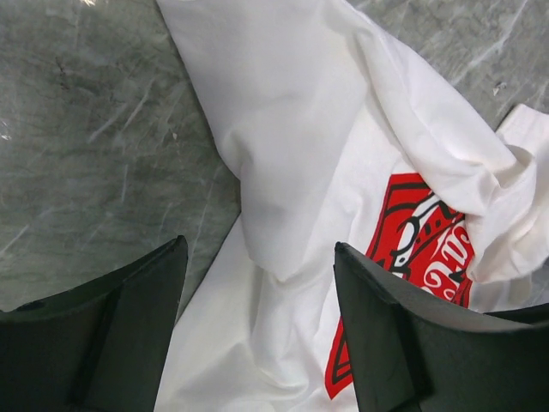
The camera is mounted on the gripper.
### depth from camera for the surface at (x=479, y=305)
~515 mm

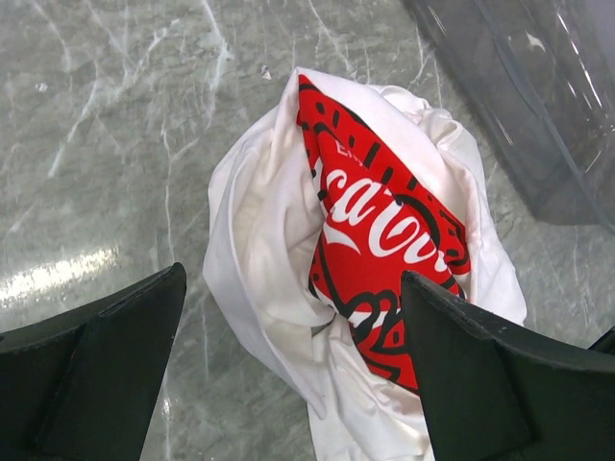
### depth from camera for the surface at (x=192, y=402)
~279 mm

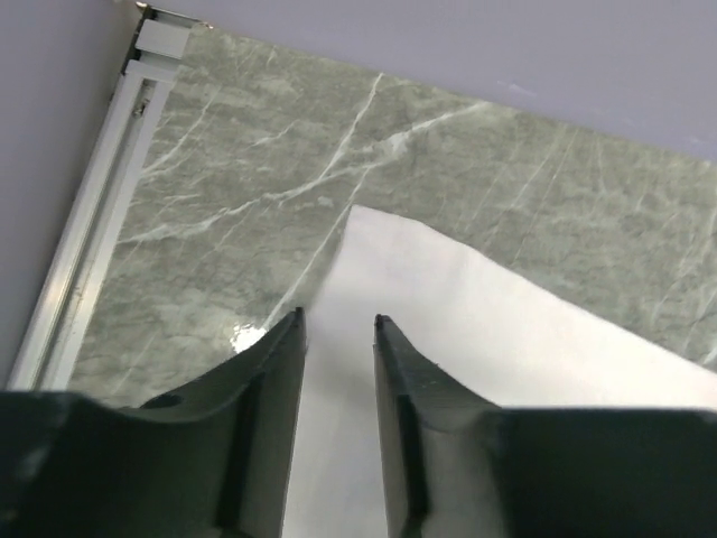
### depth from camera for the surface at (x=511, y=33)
~254 mm

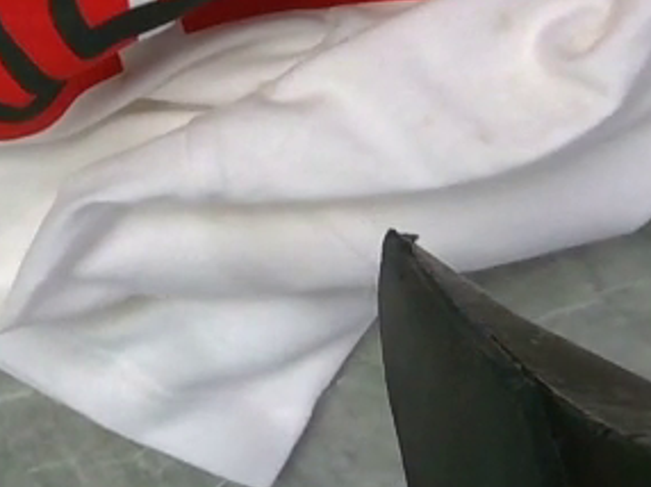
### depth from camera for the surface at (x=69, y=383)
~272 mm

